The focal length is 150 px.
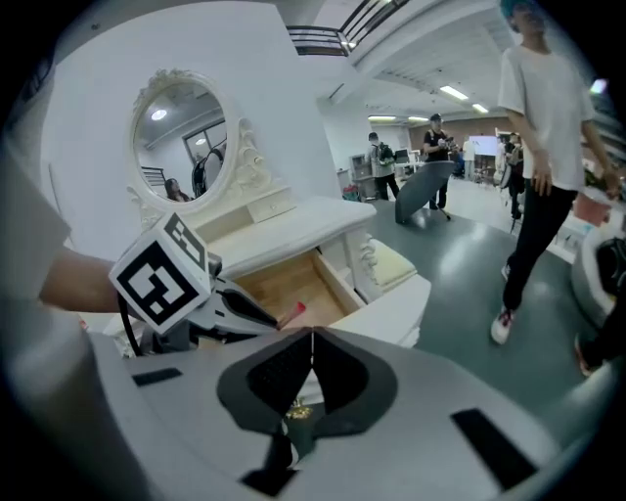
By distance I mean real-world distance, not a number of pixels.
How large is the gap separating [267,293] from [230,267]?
145 mm

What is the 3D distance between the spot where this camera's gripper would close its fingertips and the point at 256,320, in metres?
0.097

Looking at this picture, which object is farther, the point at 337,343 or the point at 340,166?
the point at 340,166

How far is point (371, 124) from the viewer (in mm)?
3330

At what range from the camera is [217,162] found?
50.6 cm

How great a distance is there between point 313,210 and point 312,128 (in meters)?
0.486

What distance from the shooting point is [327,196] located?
734 millimetres

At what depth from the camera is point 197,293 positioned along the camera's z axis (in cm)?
9.3

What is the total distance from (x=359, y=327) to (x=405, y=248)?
1518 millimetres

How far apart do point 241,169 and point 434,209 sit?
257.0 centimetres

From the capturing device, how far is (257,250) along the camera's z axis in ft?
0.939

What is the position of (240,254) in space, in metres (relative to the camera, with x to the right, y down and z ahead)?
(-0.159, 0.008, 0.302)

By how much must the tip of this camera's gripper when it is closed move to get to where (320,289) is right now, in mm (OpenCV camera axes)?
(25, 38, 238)

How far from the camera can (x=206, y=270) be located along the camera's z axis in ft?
0.385

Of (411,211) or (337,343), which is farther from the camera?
(411,211)

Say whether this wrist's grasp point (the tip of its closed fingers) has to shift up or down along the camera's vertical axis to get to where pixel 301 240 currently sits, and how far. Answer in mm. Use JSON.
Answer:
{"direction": "up", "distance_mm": 74}

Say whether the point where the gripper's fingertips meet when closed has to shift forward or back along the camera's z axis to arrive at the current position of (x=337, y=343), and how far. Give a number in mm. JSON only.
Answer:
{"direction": "back", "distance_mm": 30}

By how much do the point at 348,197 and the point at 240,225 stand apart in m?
2.762

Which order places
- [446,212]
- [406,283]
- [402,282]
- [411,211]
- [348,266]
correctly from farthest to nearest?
[446,212] > [411,211] > [402,282] > [348,266] > [406,283]

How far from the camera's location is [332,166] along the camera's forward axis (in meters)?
0.688

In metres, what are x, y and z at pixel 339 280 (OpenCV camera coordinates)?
(0.044, 0.048, 0.236)

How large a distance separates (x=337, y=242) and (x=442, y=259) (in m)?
1.282

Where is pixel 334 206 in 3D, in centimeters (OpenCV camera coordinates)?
(5.9, -12.3, 39.9)

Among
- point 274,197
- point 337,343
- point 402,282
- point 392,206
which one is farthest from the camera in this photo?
point 392,206

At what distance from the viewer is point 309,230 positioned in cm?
29.4

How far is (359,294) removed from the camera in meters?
0.438

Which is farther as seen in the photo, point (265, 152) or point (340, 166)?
point (340, 166)
